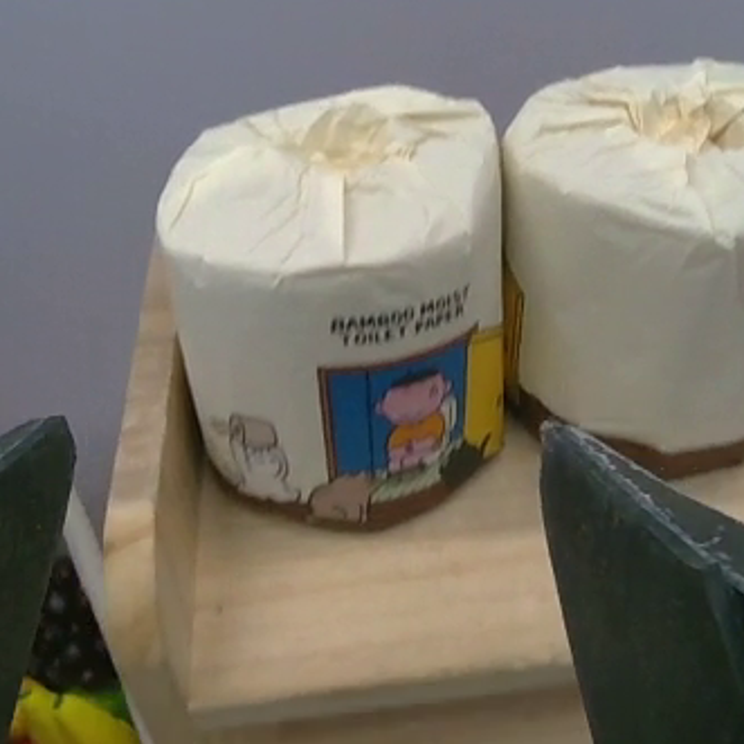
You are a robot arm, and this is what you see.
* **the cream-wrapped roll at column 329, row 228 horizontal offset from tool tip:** Right by 3 mm
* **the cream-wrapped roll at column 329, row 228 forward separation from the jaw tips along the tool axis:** 96 mm
